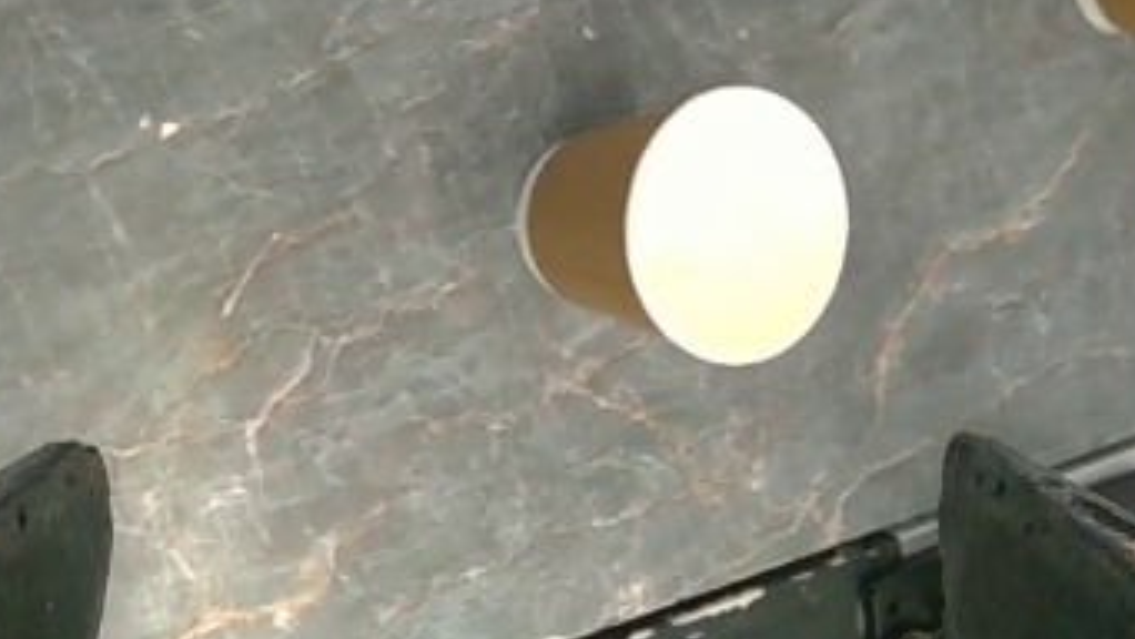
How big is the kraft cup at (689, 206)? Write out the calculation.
Actual span ≈ 10.6 cm
Edges: (554, 148), (841, 272)
Apparent span = sqrt((841 - 554)^2 + (272 - 148)^2) = 313 px
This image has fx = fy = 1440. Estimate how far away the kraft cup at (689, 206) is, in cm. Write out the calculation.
Distance = focal length * actual span / apparent span = 1440 * 10.6 / 313 = 48.8 cm
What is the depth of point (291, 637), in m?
0.486
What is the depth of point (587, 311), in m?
0.539
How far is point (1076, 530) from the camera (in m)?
0.112
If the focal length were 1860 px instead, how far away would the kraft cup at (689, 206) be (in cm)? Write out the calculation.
Distance = focal length * actual span / apparent span = 1860 * 10.6 / 313 = 63.0 cm
